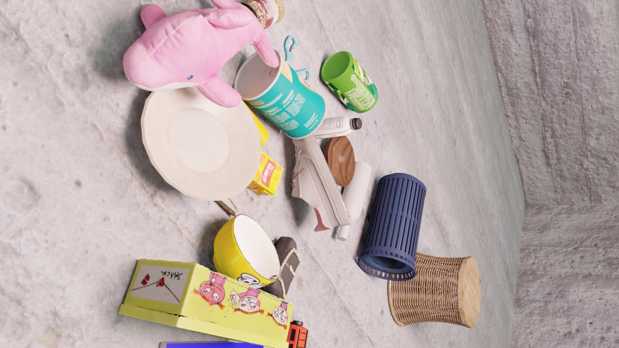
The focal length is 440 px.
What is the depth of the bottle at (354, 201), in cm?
102.7
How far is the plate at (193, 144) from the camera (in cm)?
64.2
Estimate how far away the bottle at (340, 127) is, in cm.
92.1
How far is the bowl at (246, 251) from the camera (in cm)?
69.1
